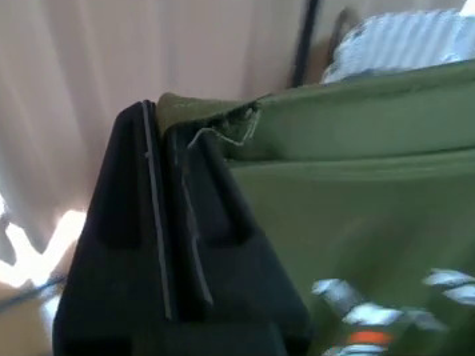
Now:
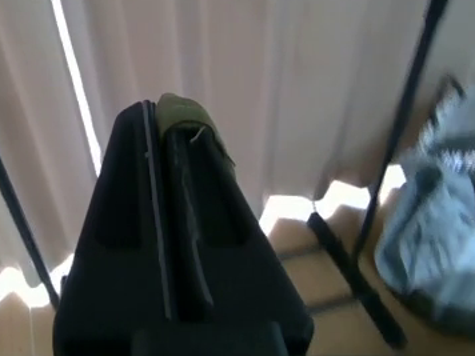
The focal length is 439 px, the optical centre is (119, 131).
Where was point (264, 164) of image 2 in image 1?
hidden
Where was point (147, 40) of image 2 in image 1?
out of view
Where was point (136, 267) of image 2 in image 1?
on the gripper
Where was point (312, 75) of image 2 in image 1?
[205, 20]
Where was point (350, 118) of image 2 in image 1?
[251, 65]
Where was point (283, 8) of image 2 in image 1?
out of view
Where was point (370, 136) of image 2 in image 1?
[274, 83]
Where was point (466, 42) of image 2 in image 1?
out of view
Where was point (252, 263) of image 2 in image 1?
on the gripper
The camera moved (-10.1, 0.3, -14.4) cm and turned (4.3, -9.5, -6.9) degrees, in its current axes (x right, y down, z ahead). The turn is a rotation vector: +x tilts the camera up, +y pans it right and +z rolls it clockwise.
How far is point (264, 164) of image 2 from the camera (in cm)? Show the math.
Same point in image 1: hidden, so can't triangulate
Depth ≈ 108.5 cm
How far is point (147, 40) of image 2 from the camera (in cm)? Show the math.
Same point in image 1: out of view, so can't triangulate
Depth ≈ 82.0 cm
